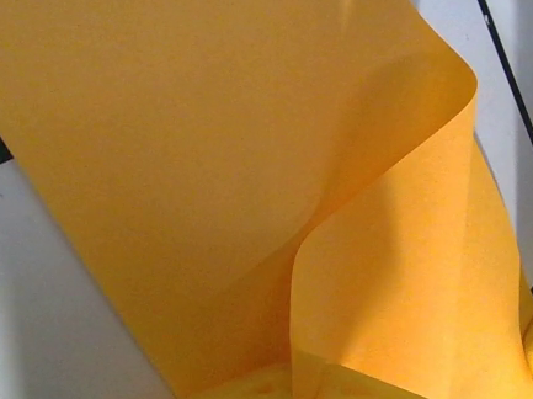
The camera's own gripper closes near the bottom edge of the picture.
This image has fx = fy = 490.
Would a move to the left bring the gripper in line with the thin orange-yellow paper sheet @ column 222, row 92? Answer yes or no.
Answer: Yes
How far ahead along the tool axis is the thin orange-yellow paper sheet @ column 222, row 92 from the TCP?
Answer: Approximately 2.4 cm
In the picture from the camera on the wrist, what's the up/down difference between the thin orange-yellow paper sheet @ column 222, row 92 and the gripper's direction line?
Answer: Up by 5.1 cm
